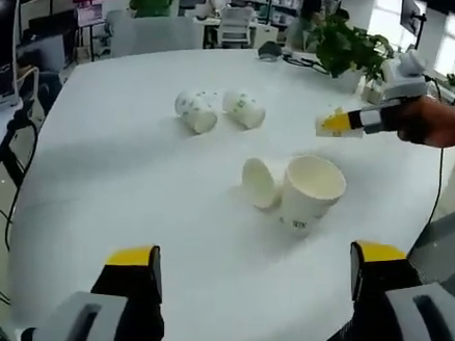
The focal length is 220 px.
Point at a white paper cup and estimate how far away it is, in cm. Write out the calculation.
Location: (314, 185)
Opposite edges: (281, 217), (330, 163)
Size in the image = √((330 - 281)² + (217 - 163)²) = 73 px
Actual size ≈ 9.3 cm
Depth = focal length · actual size / size in the image = 220 · 9.3 / 73 = 28.0 cm
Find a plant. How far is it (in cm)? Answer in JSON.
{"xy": [346, 48], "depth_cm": 71.0}
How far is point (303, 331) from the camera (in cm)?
17.7
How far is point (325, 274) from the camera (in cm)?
24.0
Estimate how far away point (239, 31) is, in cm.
283.7
